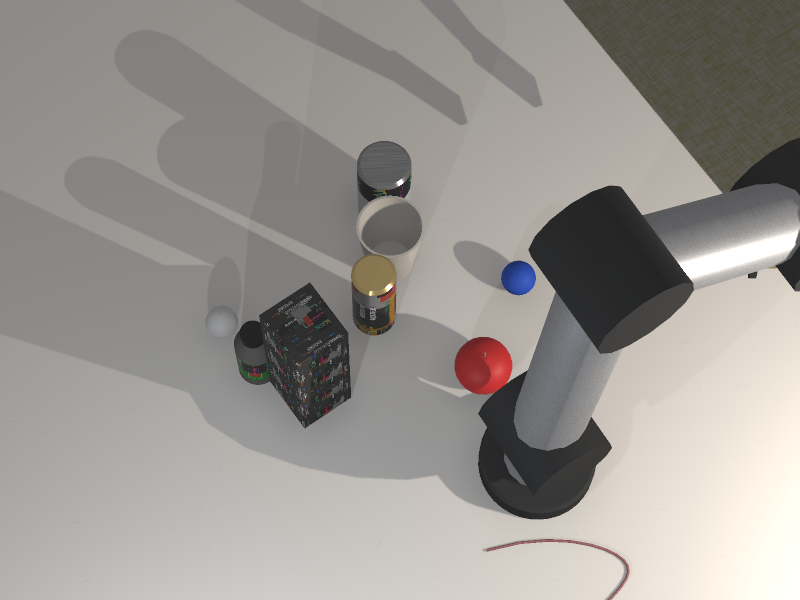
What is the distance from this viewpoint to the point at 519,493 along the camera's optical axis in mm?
2067

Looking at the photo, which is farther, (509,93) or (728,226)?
(509,93)

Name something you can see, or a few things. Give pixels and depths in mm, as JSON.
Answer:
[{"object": "cup", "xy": [391, 231], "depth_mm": 2204}, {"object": "can", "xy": [383, 172], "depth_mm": 2129}]

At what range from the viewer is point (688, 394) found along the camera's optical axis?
2.154 m

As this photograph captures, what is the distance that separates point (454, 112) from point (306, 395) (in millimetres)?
476

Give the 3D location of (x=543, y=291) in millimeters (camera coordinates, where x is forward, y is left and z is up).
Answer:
(2204, -178, 11)

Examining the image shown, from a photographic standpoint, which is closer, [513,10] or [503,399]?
[503,399]

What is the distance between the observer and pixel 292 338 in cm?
194.6

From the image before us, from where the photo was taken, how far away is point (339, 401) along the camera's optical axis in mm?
2130

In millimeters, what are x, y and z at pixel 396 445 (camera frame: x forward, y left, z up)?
(2125, 4, -174)

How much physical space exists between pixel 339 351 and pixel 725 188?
1.273 meters

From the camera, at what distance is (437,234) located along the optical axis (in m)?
2.233

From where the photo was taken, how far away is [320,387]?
2.043m

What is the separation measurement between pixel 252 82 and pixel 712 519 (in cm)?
81.1

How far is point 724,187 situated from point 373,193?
1097 millimetres

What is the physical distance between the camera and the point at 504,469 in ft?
6.818

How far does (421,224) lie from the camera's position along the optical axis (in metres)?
2.130
